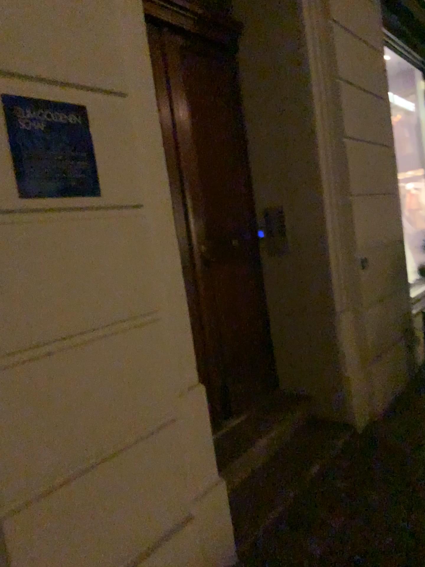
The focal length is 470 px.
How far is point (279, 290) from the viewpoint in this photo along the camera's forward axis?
10.8 feet

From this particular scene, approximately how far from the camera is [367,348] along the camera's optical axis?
337 cm

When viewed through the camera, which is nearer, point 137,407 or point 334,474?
point 137,407

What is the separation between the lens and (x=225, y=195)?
3.17 meters

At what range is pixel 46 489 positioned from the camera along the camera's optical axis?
4.33 ft

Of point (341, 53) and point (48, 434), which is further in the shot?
point (341, 53)

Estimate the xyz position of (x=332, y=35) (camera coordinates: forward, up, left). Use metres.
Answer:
(3.17, 1.62, -0.81)

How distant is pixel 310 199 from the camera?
308 cm

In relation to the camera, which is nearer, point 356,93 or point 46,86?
point 46,86

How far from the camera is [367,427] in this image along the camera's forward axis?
3107mm

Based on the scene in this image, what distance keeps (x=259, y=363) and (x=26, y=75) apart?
248 centimetres

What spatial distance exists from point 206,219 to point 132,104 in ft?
4.42

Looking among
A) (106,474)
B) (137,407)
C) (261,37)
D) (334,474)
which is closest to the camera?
(106,474)

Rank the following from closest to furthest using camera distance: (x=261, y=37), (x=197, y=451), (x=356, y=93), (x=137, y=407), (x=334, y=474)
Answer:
(x=137, y=407) → (x=197, y=451) → (x=334, y=474) → (x=261, y=37) → (x=356, y=93)

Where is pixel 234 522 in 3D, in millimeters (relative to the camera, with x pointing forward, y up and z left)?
(2141, -1107, -104)

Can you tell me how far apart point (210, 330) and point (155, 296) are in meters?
1.23

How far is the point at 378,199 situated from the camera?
12.1ft

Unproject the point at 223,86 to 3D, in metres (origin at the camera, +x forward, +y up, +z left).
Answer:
(3.22, 1.29, -0.08)

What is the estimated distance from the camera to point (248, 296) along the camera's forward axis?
10.8 ft

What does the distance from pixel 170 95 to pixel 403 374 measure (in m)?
2.77

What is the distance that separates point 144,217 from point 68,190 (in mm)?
345

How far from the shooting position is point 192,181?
2873mm

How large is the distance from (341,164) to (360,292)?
2.96ft
